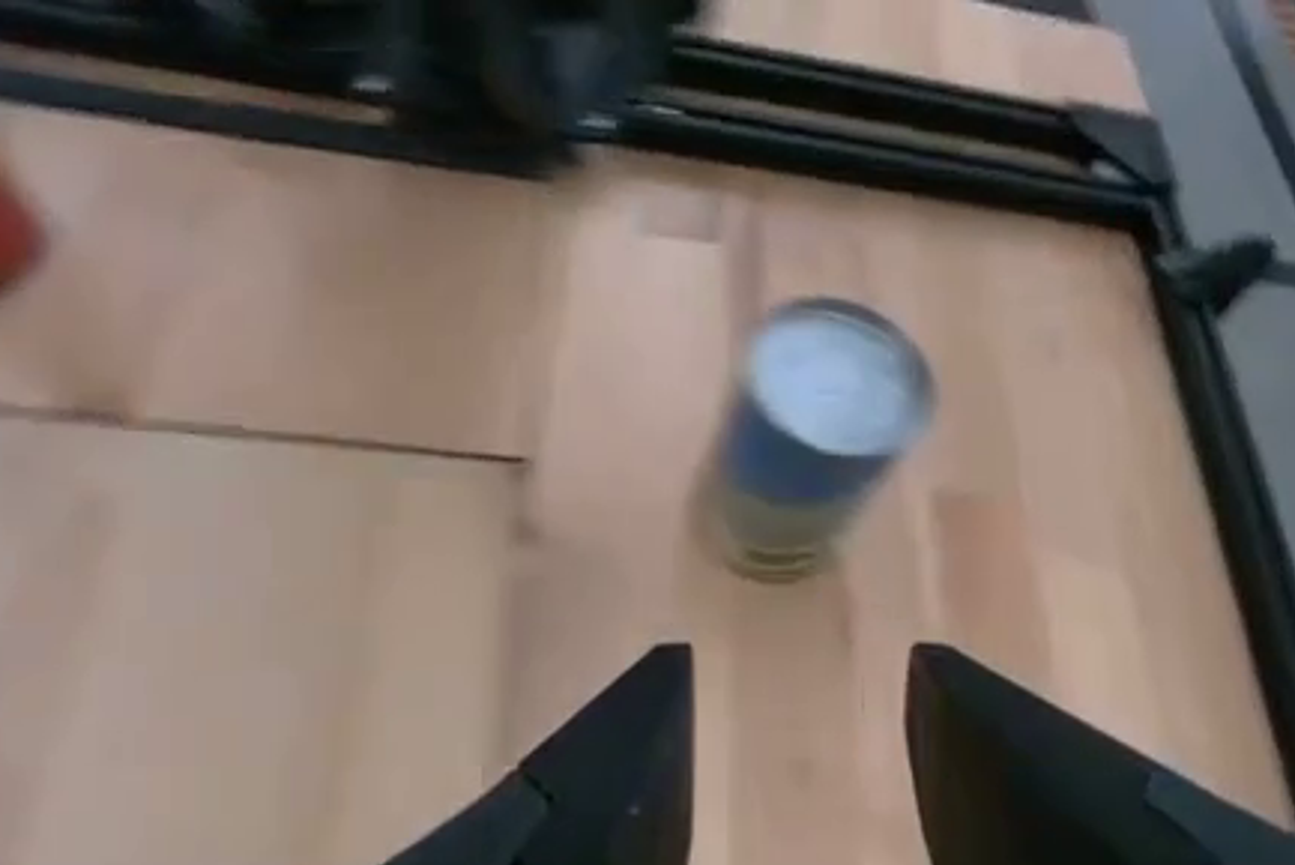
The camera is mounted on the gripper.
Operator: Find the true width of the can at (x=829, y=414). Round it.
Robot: The can at (x=829, y=414): about 0.06m.
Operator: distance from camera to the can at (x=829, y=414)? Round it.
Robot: Depth: 0.33m.
